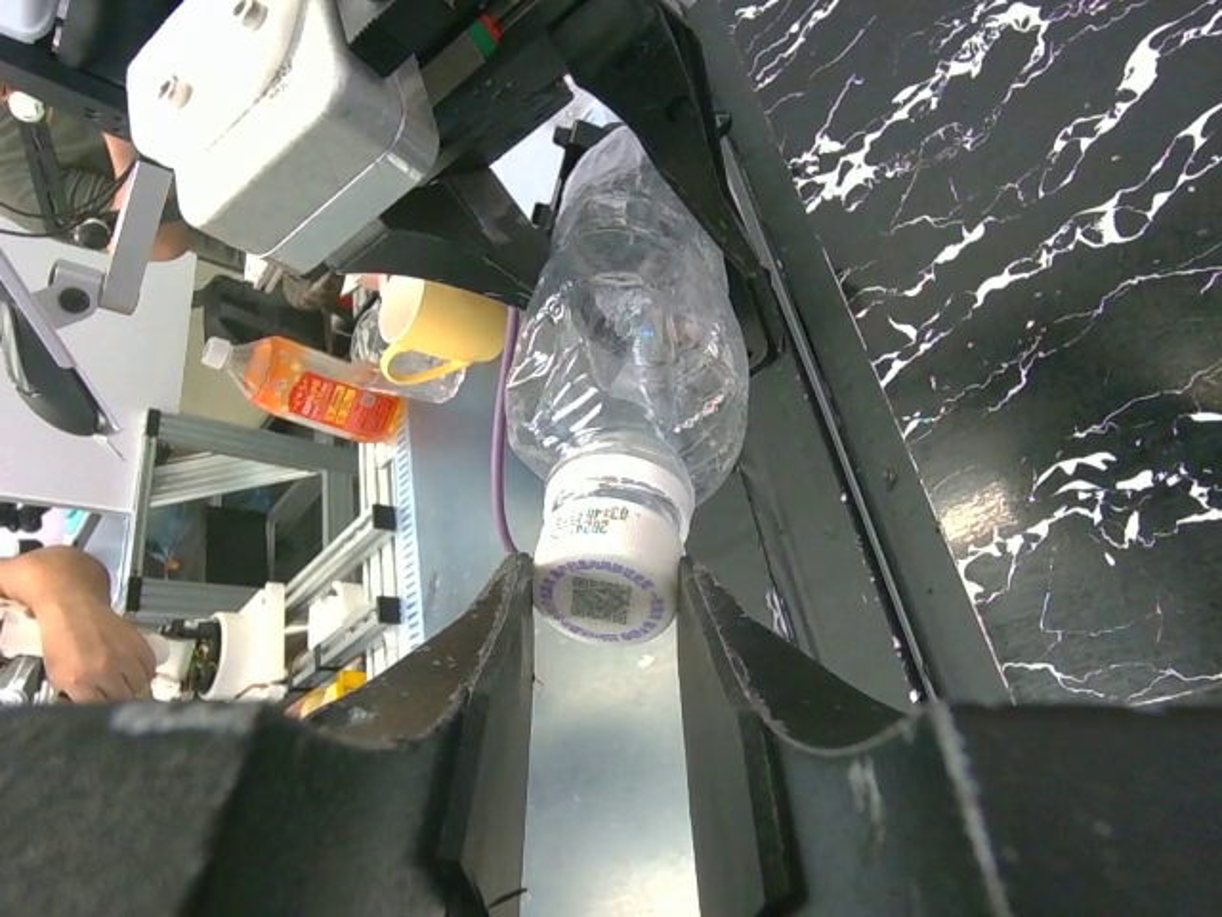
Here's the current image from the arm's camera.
Which of the image's two halves, right or left, should you print if you want the small white cap located at [218, 348] in the print?
a) left
b) right
Answer:
a
A bar sliding in from the right side of the image would reach which one last, the small white cap located at [218, 348] or the bottle located at [625, 400]?
a) the bottle
b) the small white cap
Answer:
b
Which direction should the bottle located at [625, 400] be pushed, away from the camera or toward the camera, so it ends up the same distance from the lens as the small white cap located at [218, 348]?
a) away from the camera
b) toward the camera
Answer:
a
